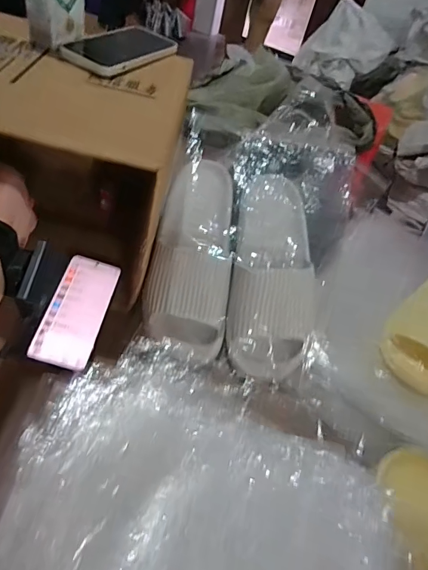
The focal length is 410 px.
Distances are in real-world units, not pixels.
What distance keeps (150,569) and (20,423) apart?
0.195 meters

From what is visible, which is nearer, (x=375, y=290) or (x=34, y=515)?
(x=34, y=515)

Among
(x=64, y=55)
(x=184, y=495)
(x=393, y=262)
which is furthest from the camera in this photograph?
(x=393, y=262)

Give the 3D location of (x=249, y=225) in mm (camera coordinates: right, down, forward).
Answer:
(48, -82, 556)

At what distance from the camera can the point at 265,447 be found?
42.7 centimetres

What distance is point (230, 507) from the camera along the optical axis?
392 mm

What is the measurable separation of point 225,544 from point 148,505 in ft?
0.255

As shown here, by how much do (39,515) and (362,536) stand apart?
292 millimetres

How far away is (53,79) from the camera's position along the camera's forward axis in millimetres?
459

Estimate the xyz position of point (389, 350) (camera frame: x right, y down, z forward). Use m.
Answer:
(0.240, 0.090, 0.576)

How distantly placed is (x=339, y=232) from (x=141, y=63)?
42.6 cm

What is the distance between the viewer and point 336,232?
0.727 meters

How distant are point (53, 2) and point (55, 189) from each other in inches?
12.17

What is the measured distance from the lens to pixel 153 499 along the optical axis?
37.6 cm

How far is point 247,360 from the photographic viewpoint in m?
0.525

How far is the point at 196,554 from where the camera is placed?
365 mm

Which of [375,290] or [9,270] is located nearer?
[9,270]

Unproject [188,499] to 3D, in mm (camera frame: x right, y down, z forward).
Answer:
(-25, 201, 385)

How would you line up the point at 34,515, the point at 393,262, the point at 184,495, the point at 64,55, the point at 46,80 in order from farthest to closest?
the point at 393,262 > the point at 64,55 > the point at 46,80 > the point at 184,495 > the point at 34,515

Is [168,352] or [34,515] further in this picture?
[168,352]

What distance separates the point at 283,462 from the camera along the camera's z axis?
16.54 inches

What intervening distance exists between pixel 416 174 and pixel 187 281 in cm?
202.1

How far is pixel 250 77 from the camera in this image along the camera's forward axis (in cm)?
116.4
